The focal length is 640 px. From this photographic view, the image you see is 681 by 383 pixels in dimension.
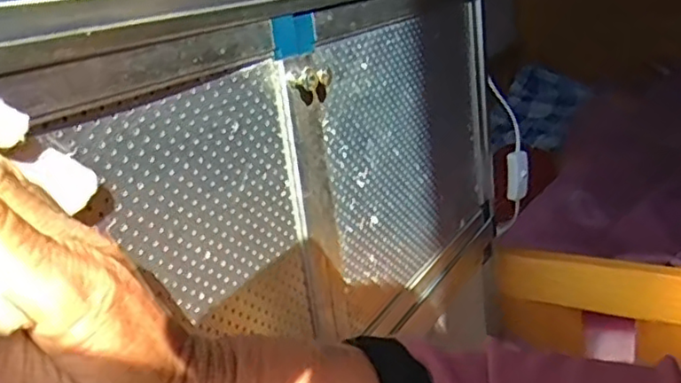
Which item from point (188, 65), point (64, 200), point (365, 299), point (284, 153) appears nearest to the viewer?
point (64, 200)

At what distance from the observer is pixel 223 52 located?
34.4 centimetres

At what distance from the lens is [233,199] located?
1.230 ft

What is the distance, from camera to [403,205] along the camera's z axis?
22.41 inches

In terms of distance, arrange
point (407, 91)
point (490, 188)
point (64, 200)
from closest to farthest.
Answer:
point (64, 200)
point (407, 91)
point (490, 188)

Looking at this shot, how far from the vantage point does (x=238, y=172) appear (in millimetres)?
375

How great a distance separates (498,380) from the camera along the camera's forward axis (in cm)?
26.6

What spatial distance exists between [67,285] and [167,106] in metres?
0.158

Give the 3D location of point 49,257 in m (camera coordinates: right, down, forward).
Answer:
(-0.085, 0.019, 0.186)

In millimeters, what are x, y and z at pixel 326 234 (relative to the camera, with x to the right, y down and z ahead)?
(-10, 30, 449)

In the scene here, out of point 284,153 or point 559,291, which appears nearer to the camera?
point 284,153

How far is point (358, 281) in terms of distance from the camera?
500 mm

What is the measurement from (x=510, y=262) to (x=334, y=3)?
17.94 inches

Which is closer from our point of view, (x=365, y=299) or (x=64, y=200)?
(x=64, y=200)

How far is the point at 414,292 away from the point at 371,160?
0.148 metres

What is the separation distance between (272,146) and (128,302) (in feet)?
0.668

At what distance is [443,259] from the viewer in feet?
2.138

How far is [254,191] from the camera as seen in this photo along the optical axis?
0.388 meters

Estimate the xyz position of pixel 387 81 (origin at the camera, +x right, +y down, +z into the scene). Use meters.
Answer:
(0.038, -0.091, 0.527)

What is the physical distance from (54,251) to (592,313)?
2.293 ft

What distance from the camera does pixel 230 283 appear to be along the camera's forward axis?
376 mm

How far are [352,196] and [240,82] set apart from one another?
0.495ft

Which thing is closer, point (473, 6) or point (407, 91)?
point (407, 91)
